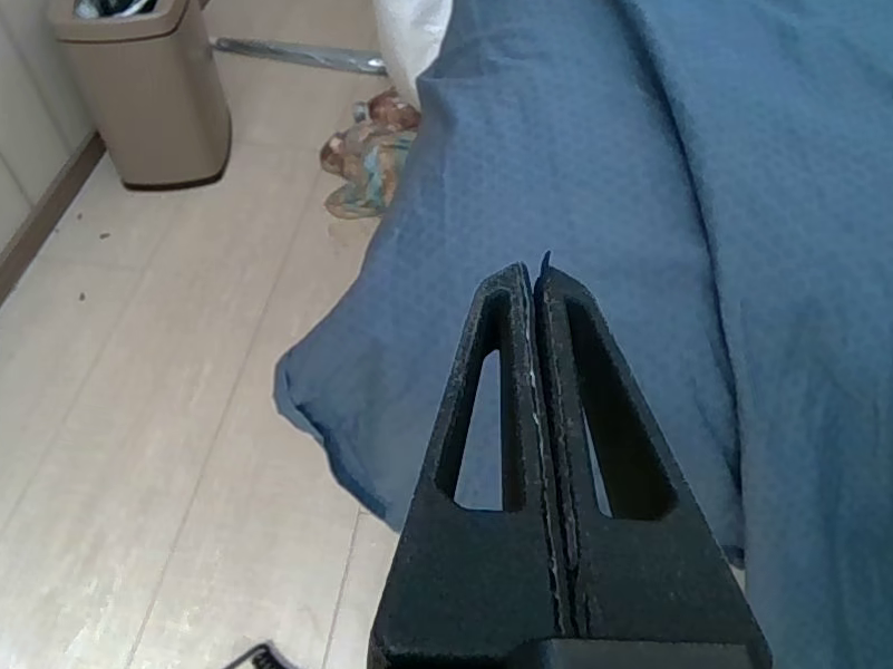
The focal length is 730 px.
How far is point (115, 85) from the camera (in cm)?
106.8
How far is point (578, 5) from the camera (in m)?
0.411
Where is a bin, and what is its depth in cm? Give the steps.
Position in the image: (137, 66)
Edges: (80, 88), (211, 46)
Apparent span = sqrt((211 - 80)**2 + (88 - 46)**2) = 138 px
Physical span ~ 20.2 cm
Depth = focal length * physical span / apparent span = 730 * 20.2 / 138 = 106.9 cm
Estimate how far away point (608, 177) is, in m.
0.344
